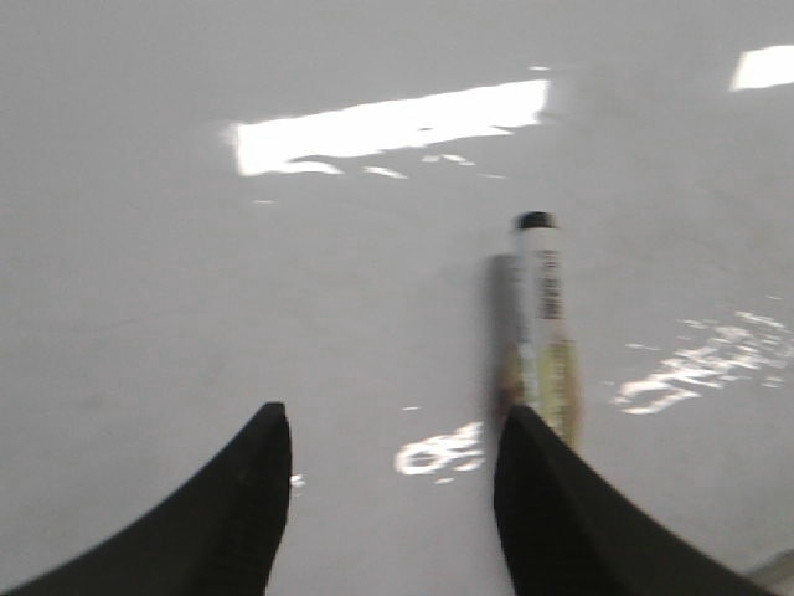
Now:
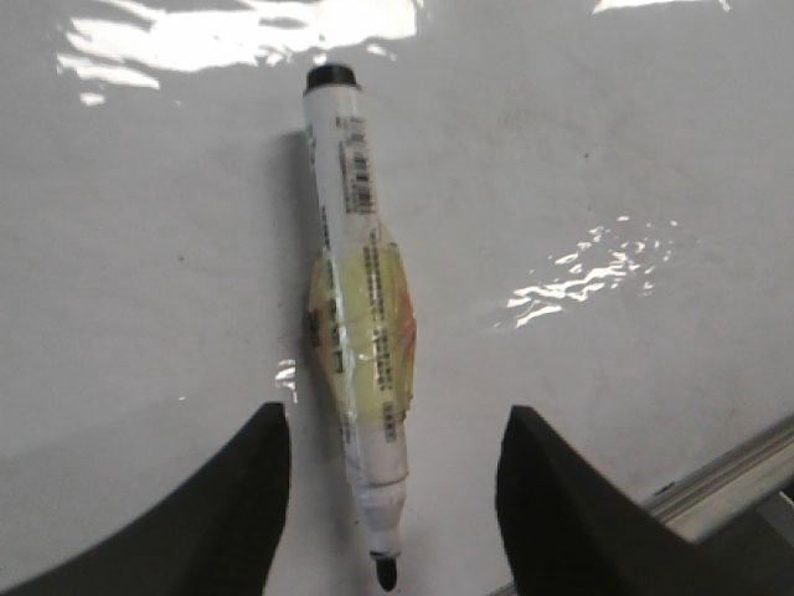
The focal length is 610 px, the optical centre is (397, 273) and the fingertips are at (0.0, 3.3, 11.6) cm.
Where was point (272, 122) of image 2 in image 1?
[482, 248]
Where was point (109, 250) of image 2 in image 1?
[371, 339]
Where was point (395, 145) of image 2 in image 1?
[570, 263]
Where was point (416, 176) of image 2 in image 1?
[585, 286]
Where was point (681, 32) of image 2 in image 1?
out of view
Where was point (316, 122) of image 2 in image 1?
[524, 254]
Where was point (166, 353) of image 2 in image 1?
[404, 413]
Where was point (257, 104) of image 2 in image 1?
[473, 236]
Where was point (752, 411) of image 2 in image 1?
out of view
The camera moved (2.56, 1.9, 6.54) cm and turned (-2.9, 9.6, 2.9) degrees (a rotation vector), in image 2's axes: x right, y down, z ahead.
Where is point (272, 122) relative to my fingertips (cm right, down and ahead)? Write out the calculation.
In image 1: (482, 248)
Lens distortion: small
With the camera's turn undone = (482, 248) rotated by (2.9, -9.6, -2.9) degrees = (377, 216)
Shift in x = 377 - 272 = 105 px
Pixels from centre = 377 - 397 = -20 px
Depth = (focal length * move right - pixels from centre * move ahead) / shift = (610 * 2.56 - (-20) * 6.54) / 105 = (1561.6 - (-130.8)) / 105 = 1692.4 / 105 = 16.1 cm
Right of the camera = (x - centre x) * depth / focal length = (272 - 397) * 16.1 / 610 = -3.3 cm
Down from the camera = (y - centre y) * depth / focal length = (122 - 273) * 16.1 / 610 = -4.0 cm
Offset = (right, down, depth) - fingertips = (-3.3, -4.0, 16.1) - (0.0, 3.3, 11.6) = (-3.3, -7.3, 4.5) cm
Between the fingers? no
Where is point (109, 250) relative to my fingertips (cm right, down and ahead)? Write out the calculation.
In image 1: (371, 339)
Lens distortion: small
With the camera's turn undone = (371, 339) rotated by (2.9, -9.6, -2.9) degrees = (270, 313)
Shift in x = 270 - 109 = 161 px
Pixels from centre = 270 - 397 = -127 px
Depth = (focal length * move right - pixels from centre * move ahead) / shift = (610 * 2.56 - (-127) * 6.54) / 161 = (1561.6 - (-830.58)) / 161 = 2392.18 / 161 = 14.9 cm
Right of the camera = (x - centre x) * depth / focal length = (109 - 397) * 14.9 / 610 = -7.0 cm
Down from the camera = (y - centre y) * depth / focal length = (250 - 273) * 14.9 / 610 = -0.6 cm
Offset = (right, down, depth) - fingertips = (-7.0, -0.6, 14.9) - (0.0, 3.3, 11.6) = (-7.0, -3.9, 3.3) cm
Between the fingers? no
